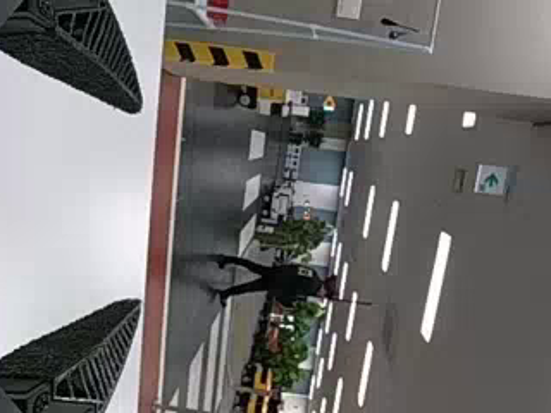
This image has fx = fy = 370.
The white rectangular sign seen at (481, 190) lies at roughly 2909 mm from the camera.
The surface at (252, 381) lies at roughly 9207 mm from the camera.
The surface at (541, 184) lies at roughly 2517 mm from the camera.
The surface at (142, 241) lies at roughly 623 mm from the camera.
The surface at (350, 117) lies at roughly 9432 mm from the camera.
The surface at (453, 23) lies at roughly 1887 mm from the camera.
